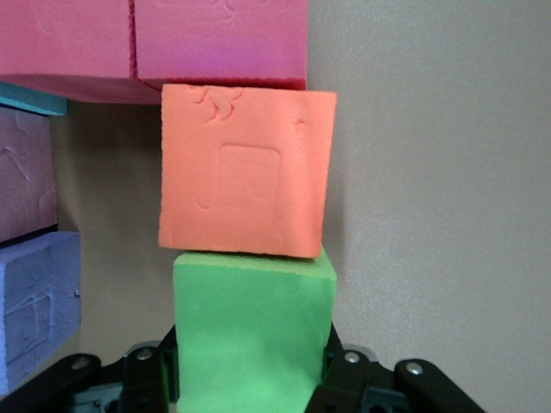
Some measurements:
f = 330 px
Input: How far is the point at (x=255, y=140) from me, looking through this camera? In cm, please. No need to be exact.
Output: Seen from the camera, the point at (x=255, y=140) lies at a depth of 12 cm.
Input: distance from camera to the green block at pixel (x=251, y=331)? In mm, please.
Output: In camera coordinates, the green block at pixel (x=251, y=331) has a depth of 122 mm.
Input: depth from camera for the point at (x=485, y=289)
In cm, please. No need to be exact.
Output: The point at (x=485, y=289) appears at a camera distance of 18 cm.
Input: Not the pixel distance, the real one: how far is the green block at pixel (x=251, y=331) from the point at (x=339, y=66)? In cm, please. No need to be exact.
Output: The straight-line distance between the green block at pixel (x=251, y=331) and the point at (x=339, y=66) is 13 cm.
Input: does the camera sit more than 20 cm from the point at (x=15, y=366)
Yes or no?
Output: no
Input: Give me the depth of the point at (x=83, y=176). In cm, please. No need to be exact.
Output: Seen from the camera, the point at (x=83, y=176) lies at a depth of 18 cm.
